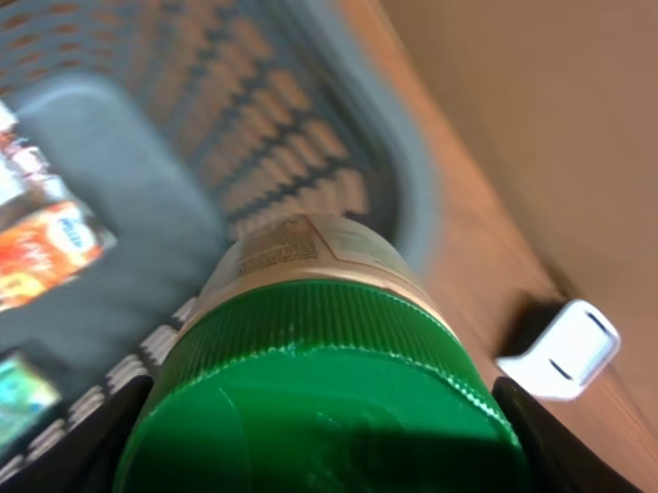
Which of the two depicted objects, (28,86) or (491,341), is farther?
(491,341)

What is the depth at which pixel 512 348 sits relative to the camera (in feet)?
2.063

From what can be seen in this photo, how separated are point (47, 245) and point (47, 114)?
13.1 cm

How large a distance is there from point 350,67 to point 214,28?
0.099 meters

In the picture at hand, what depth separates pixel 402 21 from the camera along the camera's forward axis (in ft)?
2.031

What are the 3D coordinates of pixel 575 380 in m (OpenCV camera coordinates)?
(0.318, 0.173, 0.590)

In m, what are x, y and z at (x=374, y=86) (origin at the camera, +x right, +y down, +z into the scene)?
(0.023, -0.080, 0.224)

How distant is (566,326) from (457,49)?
38.0 cm

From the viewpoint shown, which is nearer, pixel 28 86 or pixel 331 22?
pixel 331 22

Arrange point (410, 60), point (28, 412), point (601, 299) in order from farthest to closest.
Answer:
1. point (601, 299)
2. point (410, 60)
3. point (28, 412)

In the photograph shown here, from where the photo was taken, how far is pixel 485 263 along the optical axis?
0.632 m

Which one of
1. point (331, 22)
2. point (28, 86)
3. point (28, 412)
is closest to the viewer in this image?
point (331, 22)

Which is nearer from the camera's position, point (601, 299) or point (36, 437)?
point (36, 437)

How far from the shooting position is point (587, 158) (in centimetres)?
54.8

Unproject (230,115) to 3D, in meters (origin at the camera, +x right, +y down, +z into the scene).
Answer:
(-0.070, -0.093, 0.313)

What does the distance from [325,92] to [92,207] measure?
262 mm

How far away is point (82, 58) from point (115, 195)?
0.119 meters

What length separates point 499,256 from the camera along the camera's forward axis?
64.4 centimetres

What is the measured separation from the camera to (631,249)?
0.581m

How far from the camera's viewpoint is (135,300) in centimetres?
39.5

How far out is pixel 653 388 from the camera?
0.700 m

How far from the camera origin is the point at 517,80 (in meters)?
0.552

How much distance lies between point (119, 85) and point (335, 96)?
26.3 centimetres
